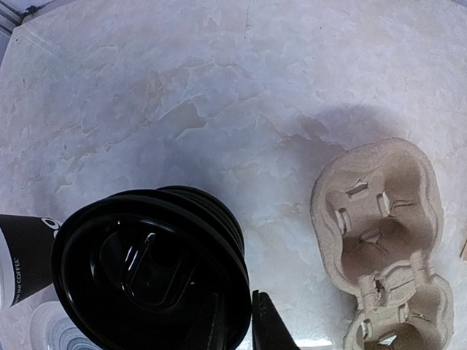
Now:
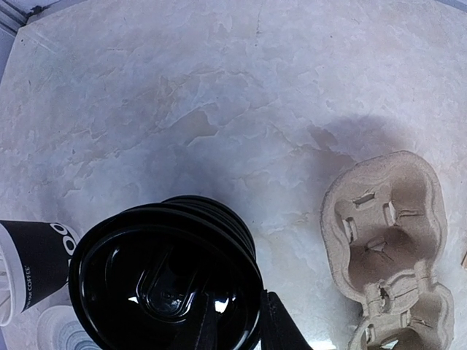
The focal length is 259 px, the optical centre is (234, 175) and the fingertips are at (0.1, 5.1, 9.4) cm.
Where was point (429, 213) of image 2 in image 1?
[424, 201]
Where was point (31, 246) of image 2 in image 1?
[21, 239]
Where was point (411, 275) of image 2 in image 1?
[407, 266]
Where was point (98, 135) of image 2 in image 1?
[89, 130]
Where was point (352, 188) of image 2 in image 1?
[344, 177]
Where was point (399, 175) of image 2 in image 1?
[392, 163]
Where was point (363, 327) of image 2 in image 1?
[359, 320]
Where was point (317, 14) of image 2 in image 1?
[307, 7]
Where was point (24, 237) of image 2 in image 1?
[16, 231]
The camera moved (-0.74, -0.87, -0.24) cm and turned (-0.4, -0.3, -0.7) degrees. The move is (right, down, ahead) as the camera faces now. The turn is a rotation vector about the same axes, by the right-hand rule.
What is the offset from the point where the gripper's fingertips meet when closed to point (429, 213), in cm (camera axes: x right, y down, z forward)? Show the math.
Same point in image 1: (424, 201)
Lens distortion: too large to triangulate
Depth ≈ 15.8 cm
Right of the camera ≈ 15.0 cm
Down from the camera ≈ 2.9 cm
Offset = (right, down, depth) − fingertips = (15.0, 2.9, 15.8) − (0.1, 5.1, 9.4) = (14.9, -2.2, 6.4) cm
If I closed now, would that point be between the fingertips? no
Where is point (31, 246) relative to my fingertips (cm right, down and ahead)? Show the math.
Same point in image 1: (21, 239)
Lens distortion: too large to triangulate
Depth ≈ 15.4 cm
Right of the camera ≈ -16.1 cm
Down from the camera ≈ 5.6 cm
Offset = (right, down, depth) − fingertips = (-16.1, 5.6, 15.4) − (0.1, 5.1, 9.4) = (-16.2, 0.5, 6.0) cm
If I closed now, would that point be between the fingertips? no
